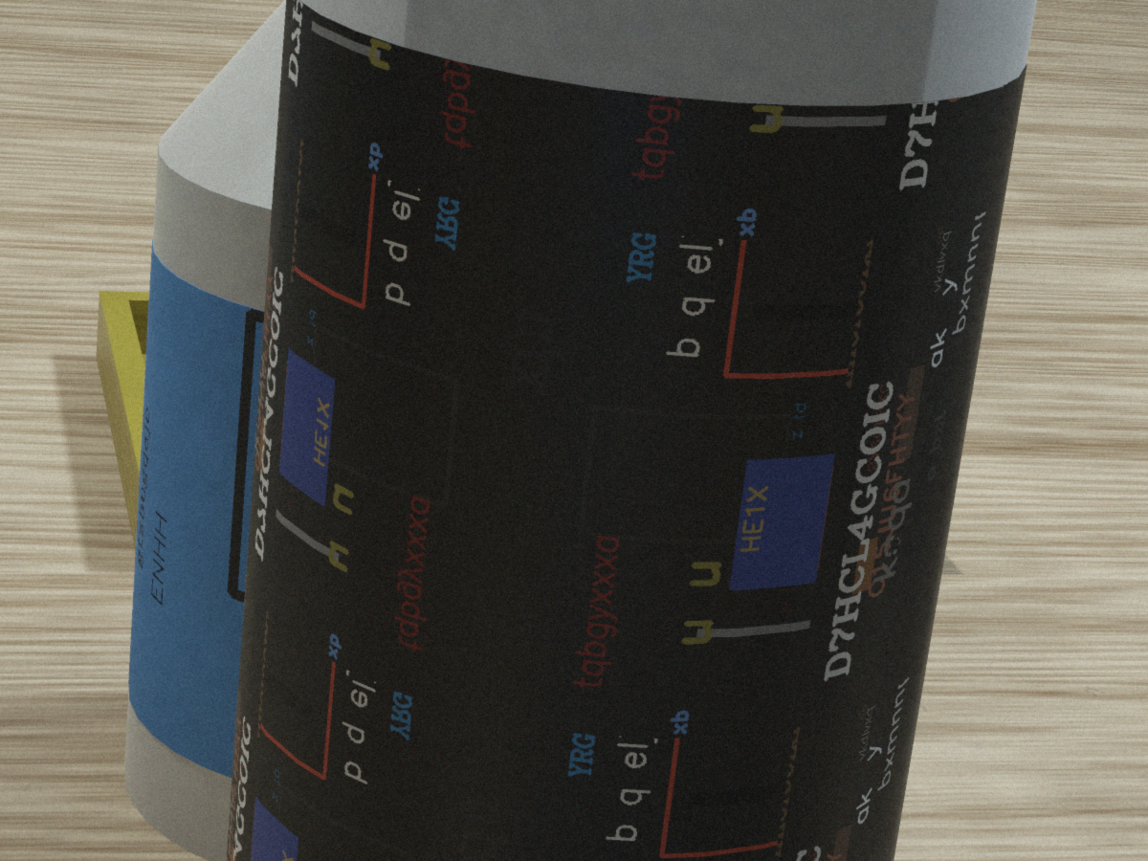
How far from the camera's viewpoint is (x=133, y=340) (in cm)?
57.0

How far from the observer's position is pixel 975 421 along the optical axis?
0.627 meters

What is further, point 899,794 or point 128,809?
point 128,809

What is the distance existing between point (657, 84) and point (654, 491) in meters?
0.039

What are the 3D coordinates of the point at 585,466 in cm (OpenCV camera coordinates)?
(0.1, 0.3, 25.3)

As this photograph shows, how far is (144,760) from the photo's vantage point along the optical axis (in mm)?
408

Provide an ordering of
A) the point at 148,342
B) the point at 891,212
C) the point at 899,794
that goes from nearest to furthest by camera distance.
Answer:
the point at 891,212
the point at 899,794
the point at 148,342

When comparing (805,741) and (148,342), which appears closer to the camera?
(805,741)

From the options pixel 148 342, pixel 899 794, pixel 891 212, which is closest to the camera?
pixel 891 212

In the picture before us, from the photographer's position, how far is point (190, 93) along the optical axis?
0.843 m

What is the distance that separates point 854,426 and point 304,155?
6.0cm

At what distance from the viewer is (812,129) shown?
24.4cm

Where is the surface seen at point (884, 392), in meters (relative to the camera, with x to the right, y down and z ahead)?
(0.030, -0.004, 0.260)

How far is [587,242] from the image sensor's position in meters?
0.245

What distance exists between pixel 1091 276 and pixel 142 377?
12.33 inches

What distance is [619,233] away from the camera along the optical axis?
245mm

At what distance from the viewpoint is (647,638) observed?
0.259 m

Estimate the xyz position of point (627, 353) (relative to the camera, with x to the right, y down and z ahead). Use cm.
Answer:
(0.5, -0.7, 24.9)

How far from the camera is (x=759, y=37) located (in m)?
0.239

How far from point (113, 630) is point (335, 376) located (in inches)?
8.67

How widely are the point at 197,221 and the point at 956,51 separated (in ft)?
0.498

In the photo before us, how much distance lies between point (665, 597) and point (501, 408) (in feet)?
0.080
